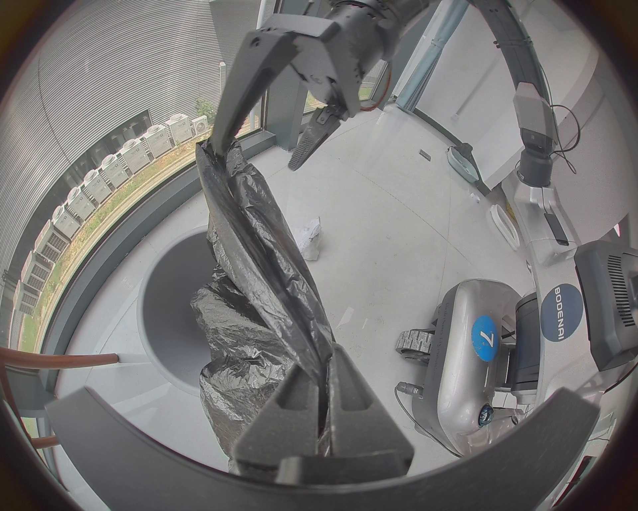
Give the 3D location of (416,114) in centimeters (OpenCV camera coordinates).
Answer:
(145.4, -208.1, 187.2)

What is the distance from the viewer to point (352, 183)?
2.320ft

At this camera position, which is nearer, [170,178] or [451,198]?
[170,178]

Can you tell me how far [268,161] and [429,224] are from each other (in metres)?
0.79

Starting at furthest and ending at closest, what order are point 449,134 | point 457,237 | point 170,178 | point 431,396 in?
point 449,134 > point 457,237 > point 170,178 > point 431,396

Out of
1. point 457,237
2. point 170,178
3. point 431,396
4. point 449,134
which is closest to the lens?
point 431,396

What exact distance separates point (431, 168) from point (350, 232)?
1040 mm

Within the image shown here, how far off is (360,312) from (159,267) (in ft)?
1.55

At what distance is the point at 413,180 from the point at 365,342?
907 millimetres

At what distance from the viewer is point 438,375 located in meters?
0.25

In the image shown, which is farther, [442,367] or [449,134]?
[449,134]

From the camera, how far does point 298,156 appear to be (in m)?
0.17

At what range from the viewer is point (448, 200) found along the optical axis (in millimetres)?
919

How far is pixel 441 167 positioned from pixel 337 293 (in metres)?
1.44

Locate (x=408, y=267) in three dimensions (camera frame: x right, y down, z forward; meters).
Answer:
(0.335, 0.045, 0.591)

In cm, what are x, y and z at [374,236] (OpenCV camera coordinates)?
(20.5, -7.2, 60.9)

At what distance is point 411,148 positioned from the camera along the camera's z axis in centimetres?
111.7

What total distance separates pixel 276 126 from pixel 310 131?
652 millimetres

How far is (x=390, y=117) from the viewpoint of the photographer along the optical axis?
1367 millimetres

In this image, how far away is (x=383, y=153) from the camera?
36.37 inches

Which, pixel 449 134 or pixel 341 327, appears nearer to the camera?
pixel 341 327

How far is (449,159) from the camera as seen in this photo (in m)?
1.28

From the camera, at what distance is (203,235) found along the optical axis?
0.723ft
